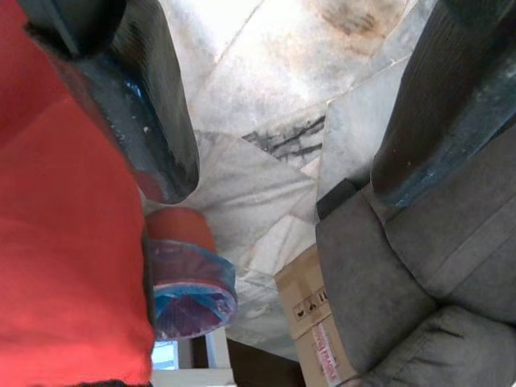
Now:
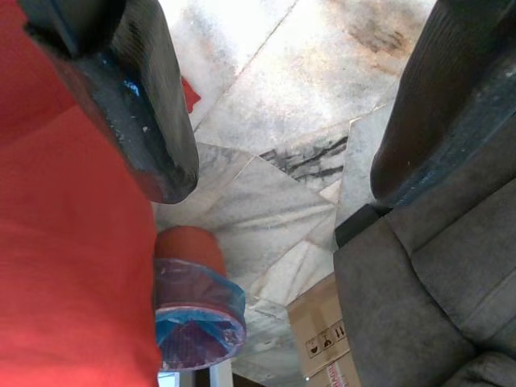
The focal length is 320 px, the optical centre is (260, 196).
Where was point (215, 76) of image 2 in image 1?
[195, 64]
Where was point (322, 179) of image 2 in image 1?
[303, 157]
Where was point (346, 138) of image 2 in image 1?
[323, 117]
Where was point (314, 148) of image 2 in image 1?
[294, 128]
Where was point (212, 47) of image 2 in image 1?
[190, 36]
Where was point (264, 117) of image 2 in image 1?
[245, 101]
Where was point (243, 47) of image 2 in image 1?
[221, 35]
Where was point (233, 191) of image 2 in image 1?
[218, 172]
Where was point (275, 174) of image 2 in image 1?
[257, 154]
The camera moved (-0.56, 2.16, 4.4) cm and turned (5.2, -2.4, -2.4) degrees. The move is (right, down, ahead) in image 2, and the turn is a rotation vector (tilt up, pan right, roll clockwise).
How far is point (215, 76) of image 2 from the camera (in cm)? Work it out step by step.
In image 1: (195, 64)
Lens distortion: small
Corrected for the turn = (195, 64) rotated by (-5.2, 2.4, 2.4) degrees = (215, 95)
Disparity in y = 95 - 76 = 19 px
Pixels from centre = 95 - 196 = -101 px
Depth = (focal length × move down - pixels from centre × move ahead) / disparity = (320 × 2.16 - (-101) × 4.4) / 19 = (691.2 - (-444.4)) / 19 = 1135.6 / 19 = 59.8 cm
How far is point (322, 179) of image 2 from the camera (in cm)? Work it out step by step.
In image 1: (303, 157)
Lens distortion: small
Corrected for the turn = (303, 157) rotated by (-5.2, 2.4, 2.4) degrees = (317, 188)
Disparity in y = 188 - 179 = 9 px, too small to triangulate
Depth ≈ 80.2 cm
